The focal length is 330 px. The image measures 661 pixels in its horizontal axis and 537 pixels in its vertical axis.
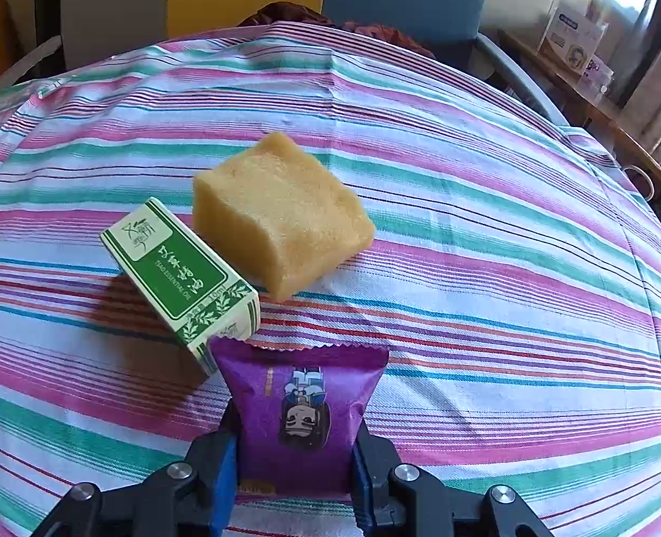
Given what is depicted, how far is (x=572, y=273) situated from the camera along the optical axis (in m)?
0.193

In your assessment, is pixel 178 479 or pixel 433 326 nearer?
pixel 178 479

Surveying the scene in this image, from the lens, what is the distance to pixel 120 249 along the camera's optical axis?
111 mm

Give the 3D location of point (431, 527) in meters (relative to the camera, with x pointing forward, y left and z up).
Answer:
(0.052, -0.024, -0.054)

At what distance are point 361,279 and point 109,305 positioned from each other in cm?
11.9

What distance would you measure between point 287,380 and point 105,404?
82mm

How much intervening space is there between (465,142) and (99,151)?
0.919 feet

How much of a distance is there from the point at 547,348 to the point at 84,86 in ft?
1.448

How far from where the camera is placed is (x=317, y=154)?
0.663 feet

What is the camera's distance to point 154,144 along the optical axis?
0.190 metres

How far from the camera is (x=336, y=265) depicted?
0.471ft

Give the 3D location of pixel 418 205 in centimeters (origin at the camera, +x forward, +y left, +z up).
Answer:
(19.1, -5.3, 3.9)

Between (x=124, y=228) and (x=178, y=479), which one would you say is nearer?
(x=178, y=479)

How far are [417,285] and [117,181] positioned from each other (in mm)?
184

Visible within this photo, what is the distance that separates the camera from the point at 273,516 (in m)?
0.093

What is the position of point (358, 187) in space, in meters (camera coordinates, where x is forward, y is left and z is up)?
(0.192, -0.017, 0.048)

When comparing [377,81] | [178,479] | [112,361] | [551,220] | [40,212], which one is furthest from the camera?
[377,81]

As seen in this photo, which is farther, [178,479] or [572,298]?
[572,298]

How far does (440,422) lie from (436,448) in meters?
0.011

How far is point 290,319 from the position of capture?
5.46 inches

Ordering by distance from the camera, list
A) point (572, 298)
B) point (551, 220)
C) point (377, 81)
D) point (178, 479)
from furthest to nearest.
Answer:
point (377, 81), point (551, 220), point (572, 298), point (178, 479)

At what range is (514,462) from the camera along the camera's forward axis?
4.61 inches

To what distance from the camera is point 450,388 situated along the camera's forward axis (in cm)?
13.3
